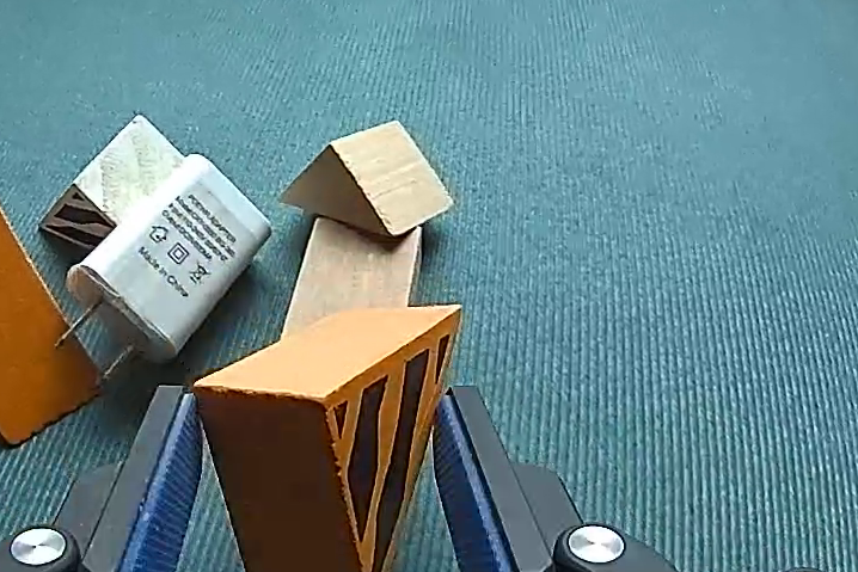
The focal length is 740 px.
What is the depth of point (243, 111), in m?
0.241
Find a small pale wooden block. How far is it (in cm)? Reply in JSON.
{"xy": [368, 179], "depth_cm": 17.9}
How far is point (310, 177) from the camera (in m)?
0.185
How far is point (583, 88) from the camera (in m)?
0.235
